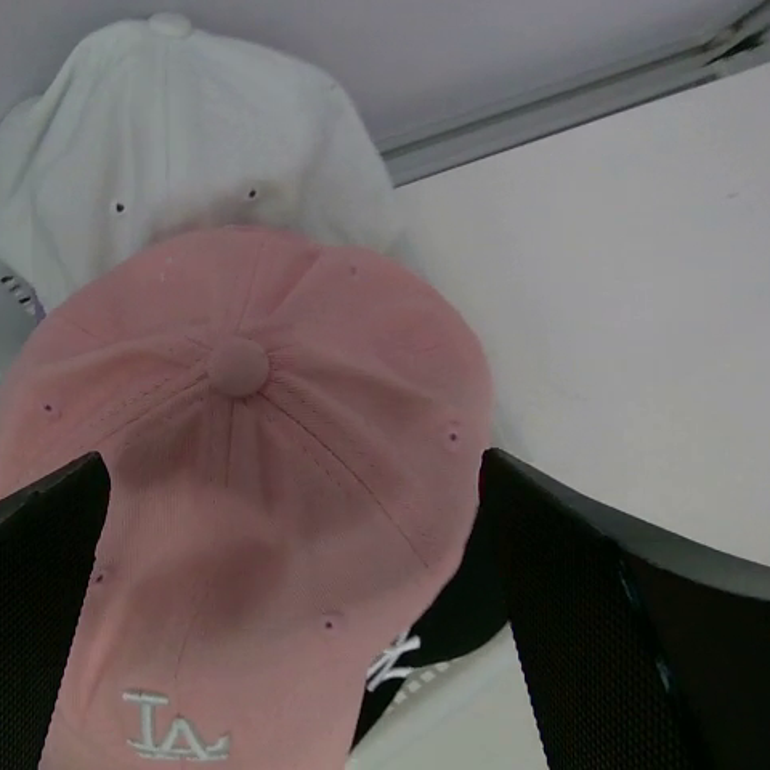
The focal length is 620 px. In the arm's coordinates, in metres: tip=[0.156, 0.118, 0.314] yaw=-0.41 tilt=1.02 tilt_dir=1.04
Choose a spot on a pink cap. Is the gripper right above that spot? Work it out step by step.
Pink cap: at (247, 482)
Spot straight below the gripper: (266, 457)
Error right in the image ≈ -0.005 m
Error up in the image ≈ -0.006 m
Image right, in the arm's axes = (cos(yaw), sin(yaw)) = (cos(-0.41), sin(-0.41)) = (0.917, -0.399)
Image up, in the arm's axes = (-sin(yaw), cos(yaw)) = (0.399, 0.917)
Move = error right × image right + error up × image up = -0.005 × (0.917, -0.399) + (-0.006) × (0.399, 0.917) = (-0.007, -0.004) m
Target = tip + move = (0.156, 0.118) + (-0.007, -0.004) = (0.149, 0.114) m
Length of the move = √((-0.007)² + (-0.004)²) = 0.008 m
Lined up (within 0.02 m)? 0.008 < 0.02, so yes
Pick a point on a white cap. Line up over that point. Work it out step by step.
White cap: at (182, 146)
Spot straight below the gripper: (266, 457)
Error right in the image ≈ -0.025 m
Error up in the image ≈ 0.122 m
Image right, in the arm's axes = (cos(yaw), sin(yaw)) = (cos(-0.41), sin(-0.41)) = (0.917, -0.399)
Image up, in the arm's axes = (-sin(yaw), cos(yaw)) = (0.399, 0.917)
Move = error right × image right + error up × image up = -0.025 × (0.917, -0.399) + 0.122 × (0.399, 0.917) = (0.026, 0.122) m
Target = tip + move = (0.156, 0.118) + (0.026, 0.122) = (0.182, 0.240) m
Length of the move = √(0.026² + 0.122²) = 0.125 m
Already lined up (within 0.02 m)? 0.125 ≥ 0.02, so no
